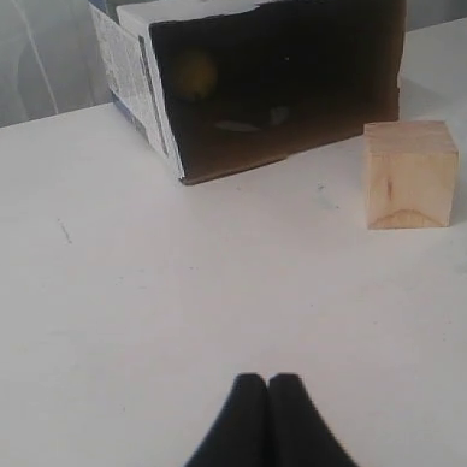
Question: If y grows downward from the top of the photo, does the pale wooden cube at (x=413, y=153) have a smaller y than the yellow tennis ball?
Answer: No

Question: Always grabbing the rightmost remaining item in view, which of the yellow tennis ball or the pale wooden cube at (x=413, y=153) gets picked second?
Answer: The yellow tennis ball

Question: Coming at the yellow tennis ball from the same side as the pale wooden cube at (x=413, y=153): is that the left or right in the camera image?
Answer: Right

